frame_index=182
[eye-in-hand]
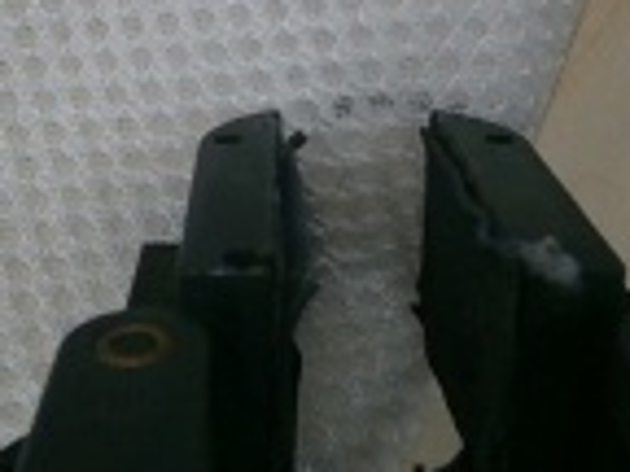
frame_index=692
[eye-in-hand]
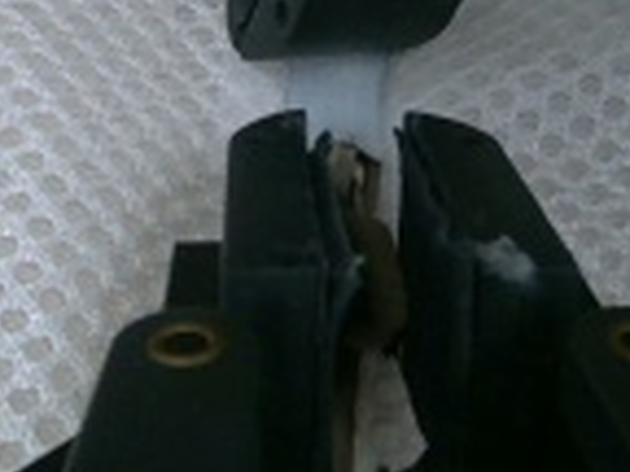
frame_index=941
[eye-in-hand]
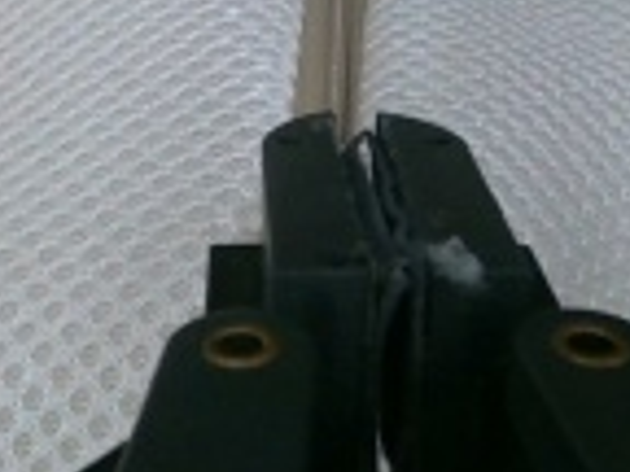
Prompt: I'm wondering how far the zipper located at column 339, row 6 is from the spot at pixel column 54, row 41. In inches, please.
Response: 2.1 inches.

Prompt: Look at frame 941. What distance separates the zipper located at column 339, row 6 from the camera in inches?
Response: 7.1 inches.

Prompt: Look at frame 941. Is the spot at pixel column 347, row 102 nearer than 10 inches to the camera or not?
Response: Yes.

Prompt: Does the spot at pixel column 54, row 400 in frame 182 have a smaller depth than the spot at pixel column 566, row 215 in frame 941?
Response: Yes.

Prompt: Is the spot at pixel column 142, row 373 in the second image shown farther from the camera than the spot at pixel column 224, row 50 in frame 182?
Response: No.

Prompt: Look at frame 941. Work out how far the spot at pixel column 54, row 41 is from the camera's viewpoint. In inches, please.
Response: 6.8 inches.

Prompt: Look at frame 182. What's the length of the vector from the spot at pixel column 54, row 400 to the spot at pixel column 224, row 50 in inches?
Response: 1.9 inches.

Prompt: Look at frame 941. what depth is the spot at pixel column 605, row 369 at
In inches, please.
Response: 2.7 inches.

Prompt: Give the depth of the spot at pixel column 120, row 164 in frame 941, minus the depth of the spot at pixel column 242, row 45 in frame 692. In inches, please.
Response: 2.2 inches.

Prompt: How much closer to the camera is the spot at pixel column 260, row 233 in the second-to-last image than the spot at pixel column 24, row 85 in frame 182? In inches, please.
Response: 1.2 inches.

